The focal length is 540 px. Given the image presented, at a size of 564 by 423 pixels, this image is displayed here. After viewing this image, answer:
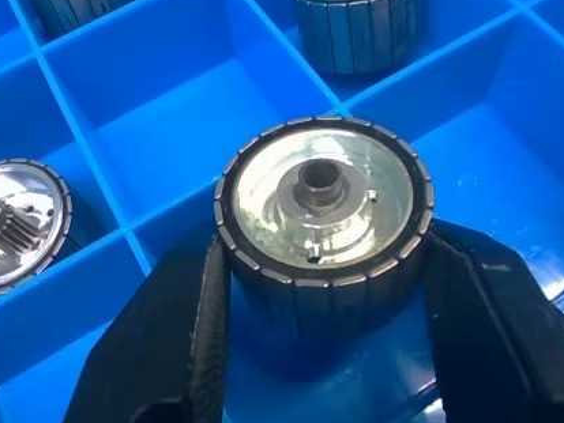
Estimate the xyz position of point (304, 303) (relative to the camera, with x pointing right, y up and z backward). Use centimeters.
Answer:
(0.4, -1.5, -8.6)

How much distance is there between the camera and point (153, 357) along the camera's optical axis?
2.45 inches

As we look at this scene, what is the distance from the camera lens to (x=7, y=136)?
137mm

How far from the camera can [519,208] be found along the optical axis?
12.8cm

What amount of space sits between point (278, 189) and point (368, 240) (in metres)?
0.017

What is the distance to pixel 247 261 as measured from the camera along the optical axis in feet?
0.276

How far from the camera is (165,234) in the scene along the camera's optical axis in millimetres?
111

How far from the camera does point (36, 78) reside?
0.427 ft

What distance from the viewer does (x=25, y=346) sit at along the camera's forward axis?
11.3 cm

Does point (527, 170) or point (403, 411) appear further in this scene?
point (527, 170)

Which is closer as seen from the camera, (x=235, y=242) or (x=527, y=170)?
(x=235, y=242)

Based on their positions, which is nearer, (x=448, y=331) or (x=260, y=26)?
(x=448, y=331)

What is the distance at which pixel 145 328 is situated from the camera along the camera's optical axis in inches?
2.61

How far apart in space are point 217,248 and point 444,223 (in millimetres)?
39

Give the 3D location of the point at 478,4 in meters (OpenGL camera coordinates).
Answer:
(0.048, 0.051, -0.130)

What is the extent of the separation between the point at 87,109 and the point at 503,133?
0.111 meters

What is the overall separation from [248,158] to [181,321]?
3.8 centimetres

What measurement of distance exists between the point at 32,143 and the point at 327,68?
8.3cm

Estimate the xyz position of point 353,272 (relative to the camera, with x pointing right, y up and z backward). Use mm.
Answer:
(11, -9, -82)

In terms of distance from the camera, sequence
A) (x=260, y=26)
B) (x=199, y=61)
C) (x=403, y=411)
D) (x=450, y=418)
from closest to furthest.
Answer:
1. (x=450, y=418)
2. (x=403, y=411)
3. (x=260, y=26)
4. (x=199, y=61)

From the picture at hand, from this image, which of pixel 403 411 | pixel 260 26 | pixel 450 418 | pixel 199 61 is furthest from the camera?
pixel 199 61

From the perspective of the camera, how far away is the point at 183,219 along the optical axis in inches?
4.37
